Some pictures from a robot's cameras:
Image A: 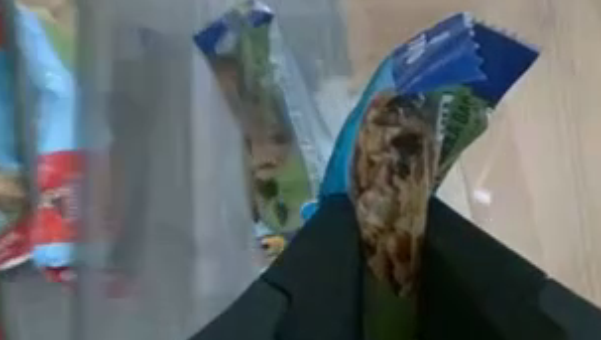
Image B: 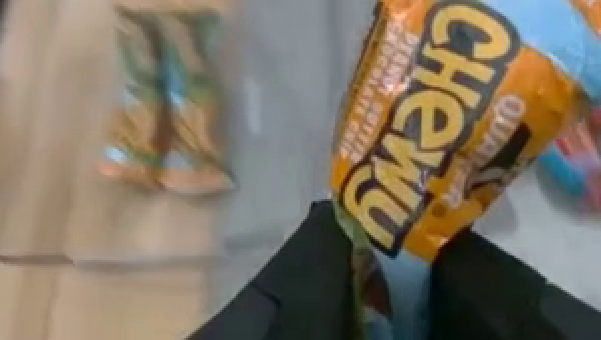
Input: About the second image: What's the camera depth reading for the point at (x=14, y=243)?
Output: 41.5 centimetres.
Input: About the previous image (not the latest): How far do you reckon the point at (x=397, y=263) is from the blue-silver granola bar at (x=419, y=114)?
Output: 2.1 centimetres.
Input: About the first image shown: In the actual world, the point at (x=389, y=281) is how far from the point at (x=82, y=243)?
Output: 15.9 centimetres.
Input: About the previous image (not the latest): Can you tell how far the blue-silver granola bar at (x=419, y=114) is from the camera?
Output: 9.1 centimetres.
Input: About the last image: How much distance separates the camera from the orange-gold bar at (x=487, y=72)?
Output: 8.5 centimetres.
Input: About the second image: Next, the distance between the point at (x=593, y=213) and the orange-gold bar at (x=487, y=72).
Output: 27.5 centimetres.
